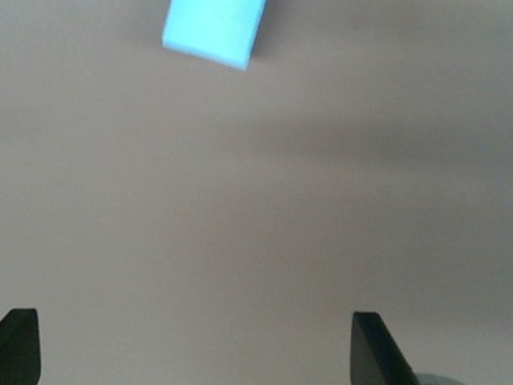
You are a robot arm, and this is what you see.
(1) To line the hand up with the light blue cube at (218, 3), how far left or right, and how far up or down?
Solution: Slide 0.4 centimetres to the right and 13.9 centimetres up.
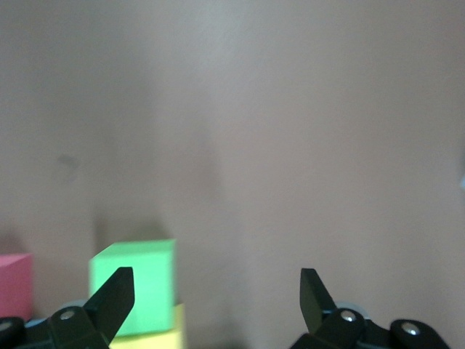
(2) To line the hand up with the yellow block at (173, 338), how far left or right, and how far up or down?
Solution: Slide 3.7 centimetres to the left and 6.6 centimetres down.
